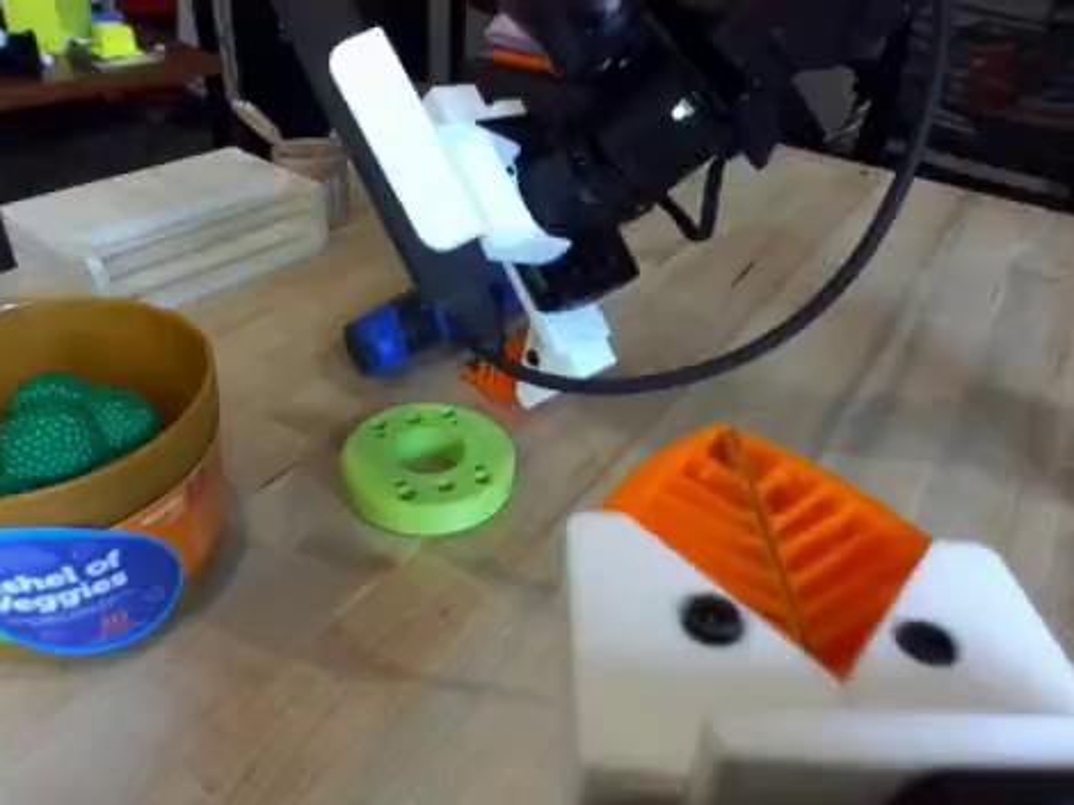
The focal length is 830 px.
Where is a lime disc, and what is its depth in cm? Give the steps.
Location: (426, 460)
Opposite edges: (341, 469), (515, 469)
Apparent span = 515 - 341 = 174 px
Actual span: about 8.7 cm
Distance from the camera = focal length * actual span / apparent span = 830 * 8.7 / 174 = 41.5 cm
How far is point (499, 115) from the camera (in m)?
0.360
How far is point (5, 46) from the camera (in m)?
1.274
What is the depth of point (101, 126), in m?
2.951
